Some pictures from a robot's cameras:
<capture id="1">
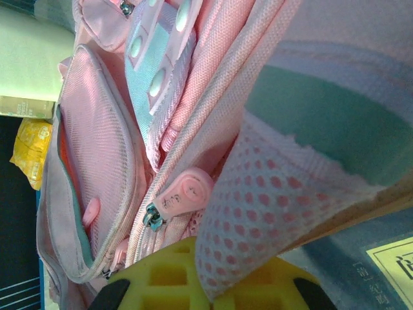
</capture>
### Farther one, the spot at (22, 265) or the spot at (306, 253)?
spot at (22, 265)

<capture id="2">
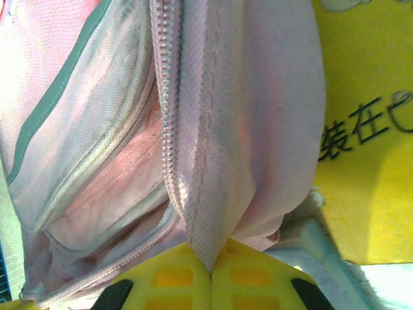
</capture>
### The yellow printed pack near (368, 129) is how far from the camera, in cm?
10.5

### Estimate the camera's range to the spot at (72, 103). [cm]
14.5

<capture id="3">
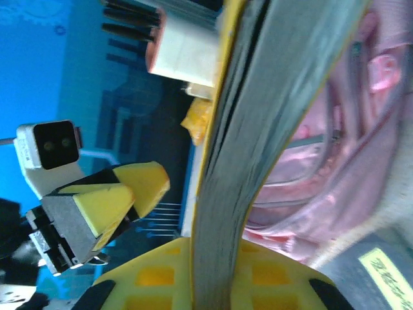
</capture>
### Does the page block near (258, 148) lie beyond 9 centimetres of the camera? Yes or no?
No

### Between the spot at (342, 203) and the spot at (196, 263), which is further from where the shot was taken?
spot at (342, 203)

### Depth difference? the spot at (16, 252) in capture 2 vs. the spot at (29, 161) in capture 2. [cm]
29.2

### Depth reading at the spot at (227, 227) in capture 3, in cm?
6.2

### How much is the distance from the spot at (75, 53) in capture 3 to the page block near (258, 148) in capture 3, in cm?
81.4

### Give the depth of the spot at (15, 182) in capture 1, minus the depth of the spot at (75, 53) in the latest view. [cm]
-14.3

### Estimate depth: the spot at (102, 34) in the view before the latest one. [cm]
12.0

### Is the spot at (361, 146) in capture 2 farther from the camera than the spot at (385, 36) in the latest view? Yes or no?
No

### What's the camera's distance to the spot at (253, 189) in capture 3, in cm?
6.2

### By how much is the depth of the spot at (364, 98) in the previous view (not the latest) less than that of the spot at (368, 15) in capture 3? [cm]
15.3

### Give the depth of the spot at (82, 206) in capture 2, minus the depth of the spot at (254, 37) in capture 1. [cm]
8.8

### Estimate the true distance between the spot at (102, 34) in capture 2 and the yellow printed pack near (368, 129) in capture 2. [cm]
12.8

